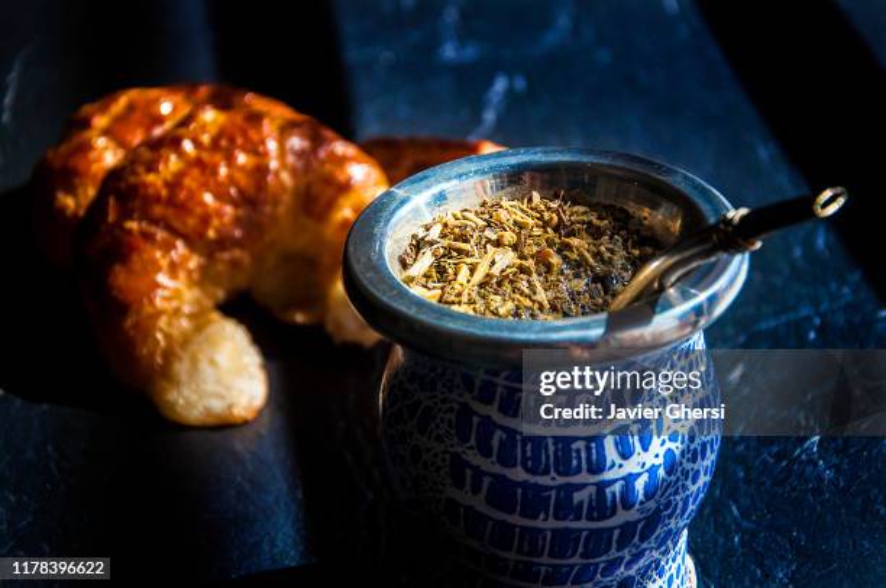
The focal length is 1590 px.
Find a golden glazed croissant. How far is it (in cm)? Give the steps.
Pixel: (206, 233)
Opposite edges: (106, 351), (306, 116)
Size in the image = sqrt((306 - 106)^2 + (351 - 116)^2) = 309 px
Physical size ≈ 8.5 cm
Distance = focal length * physical size / size in the image = 1590 * 8.5 / 309 = 43.7 cm
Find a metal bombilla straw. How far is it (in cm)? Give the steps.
Pixel: (726, 242)
Opposite edges: (613, 300), (844, 190)
Size in the image = sqrt((844 - 613)^2 + (300 - 190)^2) = 256 px
Physical size ≈ 4.7 cm
Distance = focal length * physical size / size in the image = 1590 * 4.7 / 256 = 29.2 cm
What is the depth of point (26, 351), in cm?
46.3
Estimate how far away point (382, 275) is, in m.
0.31
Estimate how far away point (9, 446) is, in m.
0.42
